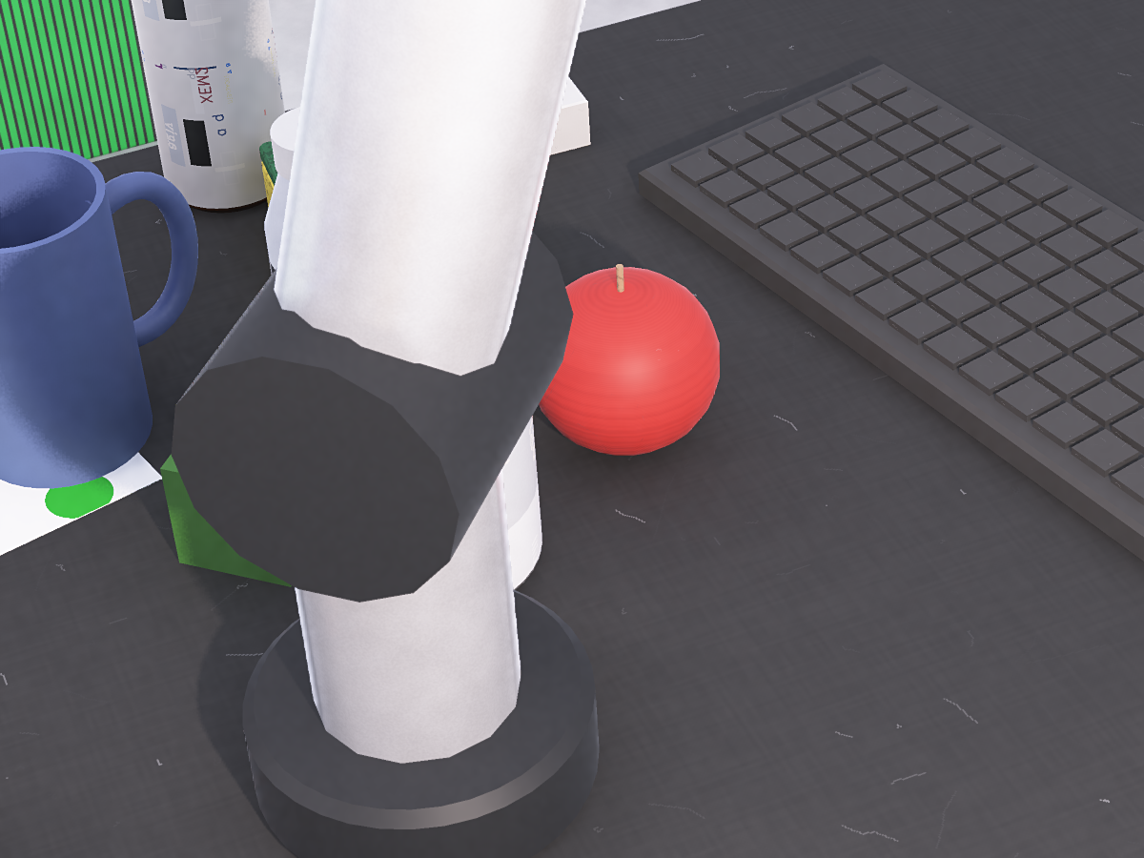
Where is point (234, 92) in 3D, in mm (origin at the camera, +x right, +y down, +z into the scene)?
(-133, -133, 991)

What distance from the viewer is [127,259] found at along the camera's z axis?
100.7cm

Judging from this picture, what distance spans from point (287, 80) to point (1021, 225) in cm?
181.9

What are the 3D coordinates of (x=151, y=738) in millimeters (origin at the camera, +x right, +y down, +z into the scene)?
(-134, 99, 800)

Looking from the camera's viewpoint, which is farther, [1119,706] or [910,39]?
[910,39]

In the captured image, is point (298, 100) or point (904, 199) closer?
point (904, 199)

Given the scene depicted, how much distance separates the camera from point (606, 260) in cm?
98.9

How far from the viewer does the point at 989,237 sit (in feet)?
3.144

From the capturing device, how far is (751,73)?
3.580 feet

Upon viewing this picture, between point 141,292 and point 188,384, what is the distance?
0.216 ft

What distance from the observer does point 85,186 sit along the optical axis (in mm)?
880

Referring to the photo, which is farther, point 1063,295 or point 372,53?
point 1063,295

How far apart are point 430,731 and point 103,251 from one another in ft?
0.755

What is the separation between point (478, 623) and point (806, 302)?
0.916 feet

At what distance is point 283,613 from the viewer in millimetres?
842

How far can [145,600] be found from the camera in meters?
0.850

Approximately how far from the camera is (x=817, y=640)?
2.686 feet
